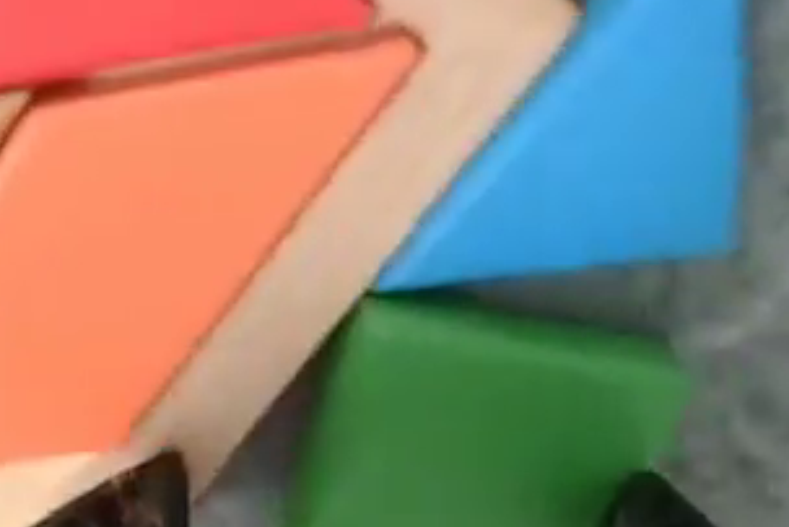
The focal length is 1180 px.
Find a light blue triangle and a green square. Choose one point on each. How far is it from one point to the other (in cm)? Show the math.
Light blue triangle: pixel (606, 102), depth ~ 10.7 cm
Green square: pixel (476, 465), depth ~ 12.2 cm
Difference across the image ~ 3.6 cm
Depth difference = 12.2 - 10.7 = 1.5 cm
Total distance = sqrt(difference across the image**2 + depth difference**2) = sqrt(3.6**2 + 1.5**2) = 3.9 cm
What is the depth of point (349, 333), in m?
0.117
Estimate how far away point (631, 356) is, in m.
0.118
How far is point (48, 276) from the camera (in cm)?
11.0
